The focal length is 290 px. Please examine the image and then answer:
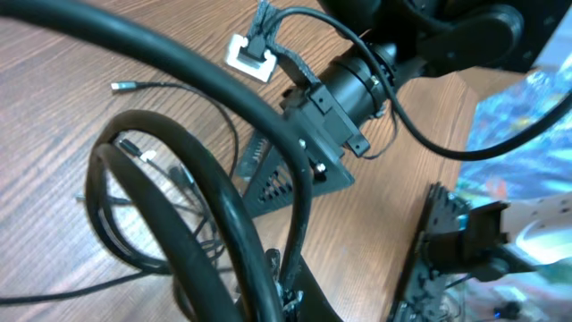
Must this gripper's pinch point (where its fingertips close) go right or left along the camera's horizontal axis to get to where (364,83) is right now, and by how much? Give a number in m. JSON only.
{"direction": "right", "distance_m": 0.062}

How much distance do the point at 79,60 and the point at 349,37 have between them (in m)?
0.346

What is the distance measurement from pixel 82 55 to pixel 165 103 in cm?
11.7

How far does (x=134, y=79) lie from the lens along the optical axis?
0.392 meters

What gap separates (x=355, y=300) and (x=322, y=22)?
1.746ft

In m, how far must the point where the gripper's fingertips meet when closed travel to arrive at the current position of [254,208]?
0.110

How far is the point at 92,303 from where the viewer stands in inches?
11.33

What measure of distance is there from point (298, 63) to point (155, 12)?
34.6 cm

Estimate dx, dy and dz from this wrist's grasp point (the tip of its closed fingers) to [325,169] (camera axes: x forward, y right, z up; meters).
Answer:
(0.105, 0.028, 0.028)

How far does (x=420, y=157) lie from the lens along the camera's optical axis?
592 millimetres

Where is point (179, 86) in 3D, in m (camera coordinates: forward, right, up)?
(0.415, -0.154, 0.108)

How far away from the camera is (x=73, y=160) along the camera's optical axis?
32.6cm

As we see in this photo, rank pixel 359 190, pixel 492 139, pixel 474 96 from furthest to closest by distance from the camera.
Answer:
pixel 492 139 → pixel 474 96 → pixel 359 190

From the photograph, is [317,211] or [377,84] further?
[317,211]

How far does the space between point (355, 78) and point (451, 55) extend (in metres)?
0.069

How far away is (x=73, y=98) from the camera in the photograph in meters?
0.349

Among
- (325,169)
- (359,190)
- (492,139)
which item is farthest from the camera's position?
(492,139)

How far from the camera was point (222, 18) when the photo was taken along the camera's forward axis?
500 mm

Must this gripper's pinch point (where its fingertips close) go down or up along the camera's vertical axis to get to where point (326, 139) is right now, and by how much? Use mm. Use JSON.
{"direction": "up", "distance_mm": 49}

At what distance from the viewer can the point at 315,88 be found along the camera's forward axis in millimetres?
206

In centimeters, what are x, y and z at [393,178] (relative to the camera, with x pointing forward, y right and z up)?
(53.8, 19.8, -3.1)

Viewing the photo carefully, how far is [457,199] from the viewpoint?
55.0 cm

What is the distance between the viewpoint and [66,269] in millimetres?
289

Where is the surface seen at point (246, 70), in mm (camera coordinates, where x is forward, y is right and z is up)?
(222, -31, 70)

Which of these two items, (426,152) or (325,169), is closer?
(325,169)

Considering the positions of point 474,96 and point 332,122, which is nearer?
point 332,122

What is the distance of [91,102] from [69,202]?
12.7 cm
